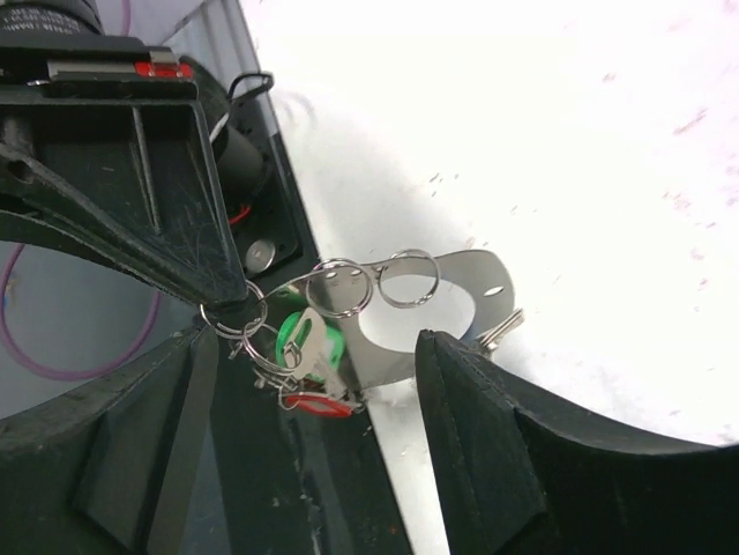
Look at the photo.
### Looking at this photo, what's the depth of the keys at pixel column 301, row 338? Reply in plain English.
18.8 cm.

### Where along the depth axis is the surface at column 150, row 221, counting from the camera? Reply in plain English.
It's 16.4 cm away.

### Guess how far the surface at column 646, row 65 is from the lens. Reply in plain English.
34.1 cm.

### Could you work out the distance between the surface at column 146, row 251 and the keys at pixel column 301, row 338? Reply in plain English.
They're about 6.4 cm apart.

### Find the depth of the surface at column 699, row 98. Reply in plain English.
The surface at column 699, row 98 sits about 32.0 cm away.

### Depth to the surface at column 146, row 251, please. Reply in plain English.
15.7 cm.

